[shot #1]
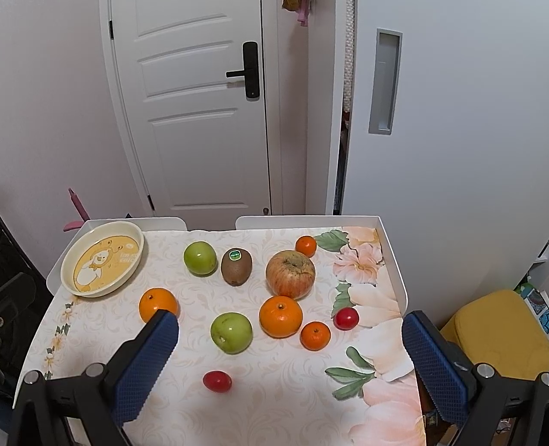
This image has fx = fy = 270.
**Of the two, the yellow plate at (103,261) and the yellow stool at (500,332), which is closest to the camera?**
yellow plate

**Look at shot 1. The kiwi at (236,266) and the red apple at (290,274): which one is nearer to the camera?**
red apple

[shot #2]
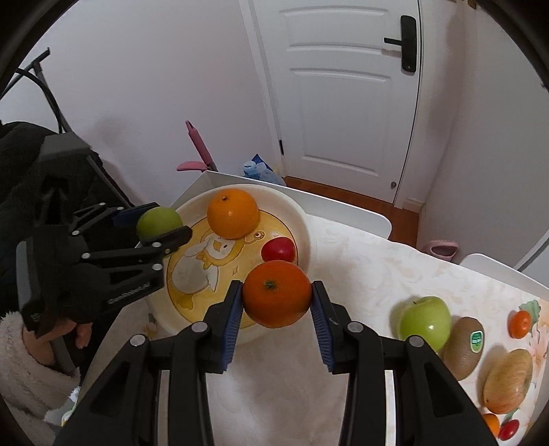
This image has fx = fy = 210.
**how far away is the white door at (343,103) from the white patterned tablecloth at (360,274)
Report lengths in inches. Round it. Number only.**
38

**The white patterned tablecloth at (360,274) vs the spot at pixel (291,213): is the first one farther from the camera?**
no

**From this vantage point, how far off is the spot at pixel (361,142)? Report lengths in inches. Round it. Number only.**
38

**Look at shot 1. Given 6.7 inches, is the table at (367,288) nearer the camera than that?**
no

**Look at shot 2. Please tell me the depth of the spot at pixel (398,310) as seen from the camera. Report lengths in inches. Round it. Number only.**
7

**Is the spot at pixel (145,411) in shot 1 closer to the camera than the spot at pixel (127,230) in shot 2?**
yes

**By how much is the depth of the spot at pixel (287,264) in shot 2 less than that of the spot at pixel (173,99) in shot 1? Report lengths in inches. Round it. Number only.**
41

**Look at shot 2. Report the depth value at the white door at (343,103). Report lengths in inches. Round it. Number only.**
33

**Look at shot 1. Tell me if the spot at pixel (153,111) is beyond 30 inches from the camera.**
yes

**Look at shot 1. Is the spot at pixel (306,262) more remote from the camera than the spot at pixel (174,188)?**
no

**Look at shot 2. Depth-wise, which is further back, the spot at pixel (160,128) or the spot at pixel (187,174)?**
spot at pixel (187,174)

